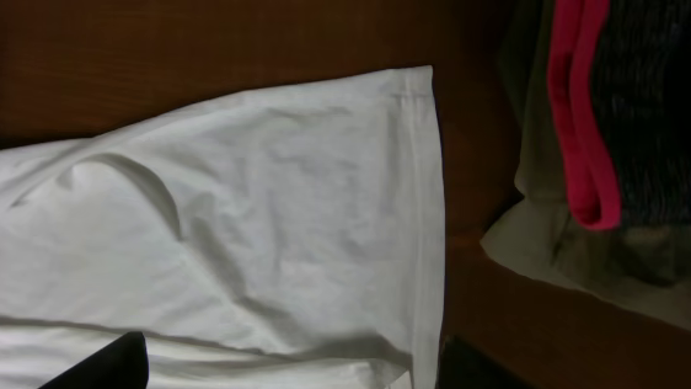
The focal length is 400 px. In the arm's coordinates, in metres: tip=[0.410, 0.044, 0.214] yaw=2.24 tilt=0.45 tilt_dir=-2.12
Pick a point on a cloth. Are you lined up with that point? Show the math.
Cloth: pixel (623, 265)
Going straight down, the gripper lands at: (340, 261)
Offset right in the picture ≈ 0.178 m
Offset up in the picture ≈ 0.007 m
Picture right, in the arm's axes = (cos(yaw), sin(yaw)) = (cos(2.24), sin(2.24)) = (-0.620, 0.784)
Picture up, in the arm's axes = (-sin(yaw), cos(yaw)) = (-0.784, -0.620)
Move = offset right × picture right + offset up × picture up = 0.178 × (-0.620, 0.784) + 0.007 × (-0.784, -0.620) = (-0.116, 0.135) m
New position = tip + move = (0.410, 0.044) + (-0.116, 0.135) = (0.294, 0.179) m
Distance to move = √((-0.116)² + 0.135²) = 0.178 m
Lined up (within 0.02 m)? 0.178 ≥ 0.02, so no
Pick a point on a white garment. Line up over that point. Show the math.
White garment: pixel (228, 228)
Going straight down, the gripper lands at: (340, 261)
Offset right in the picture ≈ -0.093 m
Offset up in the picture ≈ 0.025 m
Picture right, in the arm's axes = (cos(yaw), sin(yaw)) = (cos(2.24), sin(2.24)) = (-0.620, 0.784)
Picture up, in the arm's axes = (-sin(yaw), cos(yaw)) = (-0.784, -0.620)
Move = offset right × picture right + offset up × picture up = -0.093 × (-0.620, 0.784) + 0.025 × (-0.784, -0.620) = (0.038, -0.088) m
New position = tip + move = (0.410, 0.044) + (0.038, -0.088) = (0.448, -0.044) m
Distance to move = √(0.038² + (-0.088)²) = 0.096 m
Already lined up (within 0.02 m)? 0.096 ≥ 0.02, so no
